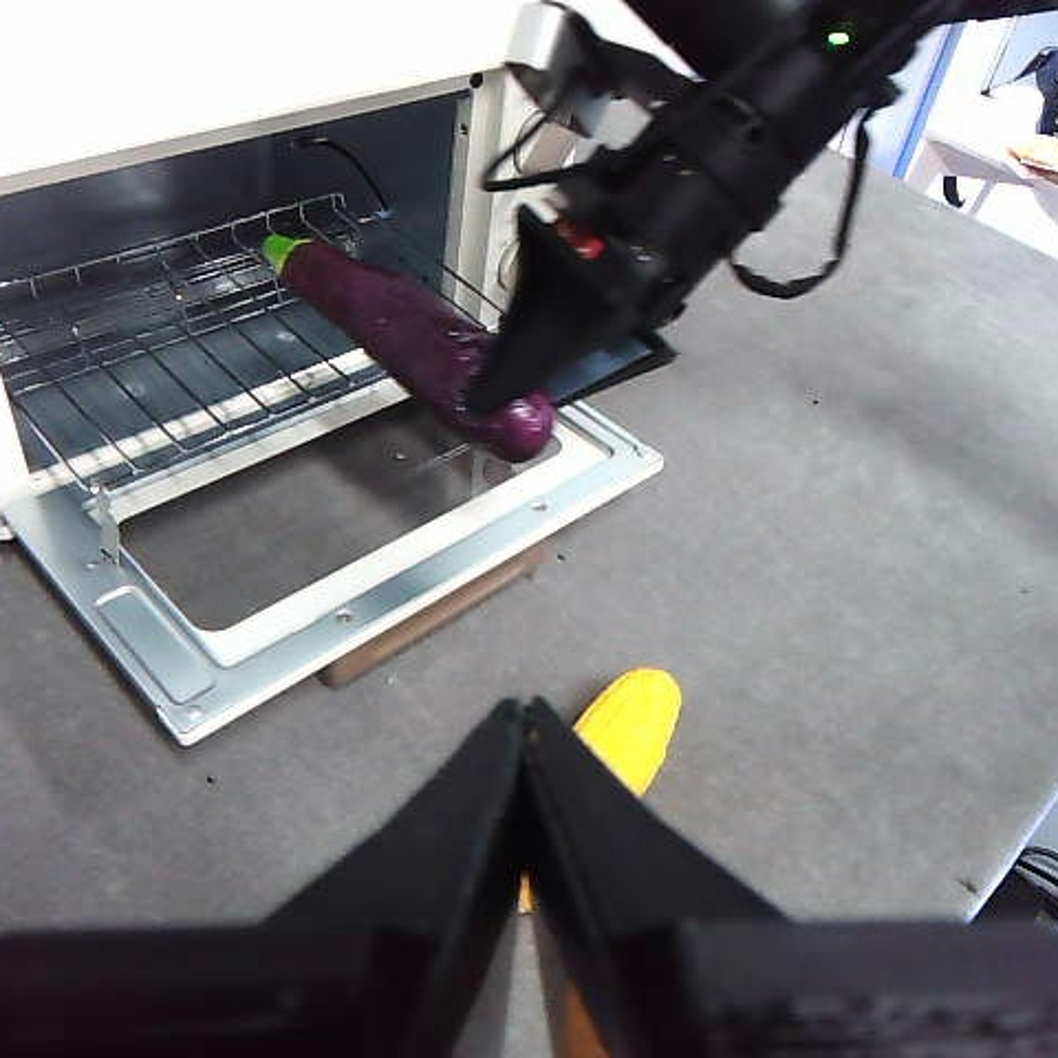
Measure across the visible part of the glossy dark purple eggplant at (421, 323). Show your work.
Physical size ~ 4.1 cm
Edge pixels: (383, 368), (443, 300)
Size in pixels = sqrt((443 - 383)**2 + (368 - 300)**2) = 91 px
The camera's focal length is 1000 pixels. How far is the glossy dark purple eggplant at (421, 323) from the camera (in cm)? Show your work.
Depth = focal length * physical size / size in pixels = 1000 * 4.1 / 91 = 45.1 cm
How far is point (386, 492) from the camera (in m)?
0.565
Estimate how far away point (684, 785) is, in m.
0.454
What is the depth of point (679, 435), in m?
0.637
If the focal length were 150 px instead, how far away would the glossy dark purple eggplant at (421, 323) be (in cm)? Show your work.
Depth = focal length * physical size / size in pixels = 150 * 4.1 / 91 = 6.8 cm
